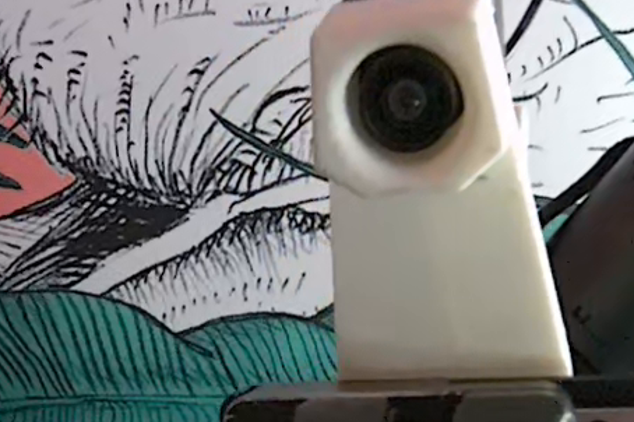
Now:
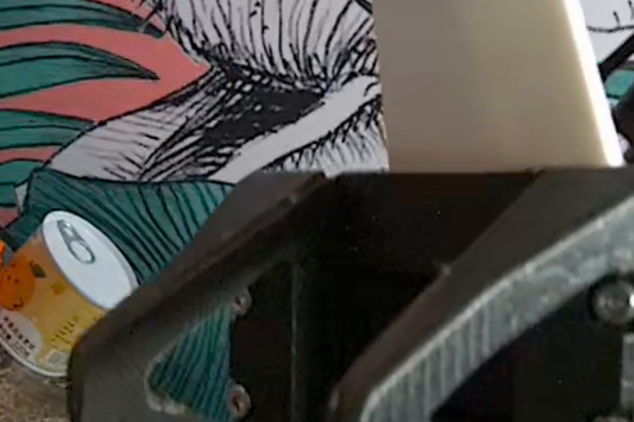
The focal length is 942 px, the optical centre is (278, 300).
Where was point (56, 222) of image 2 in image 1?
out of view
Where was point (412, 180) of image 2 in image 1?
moved
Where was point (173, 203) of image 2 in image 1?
[34, 313]
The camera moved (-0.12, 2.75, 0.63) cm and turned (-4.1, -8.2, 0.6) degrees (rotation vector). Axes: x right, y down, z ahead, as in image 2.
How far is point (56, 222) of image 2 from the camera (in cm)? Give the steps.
Same point in image 1: out of view, so can't triangulate
Depth: about 58.3 cm
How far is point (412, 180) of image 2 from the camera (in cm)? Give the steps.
Same point in image 1: it moved, so can't triangulate
Depth: about 18.9 cm
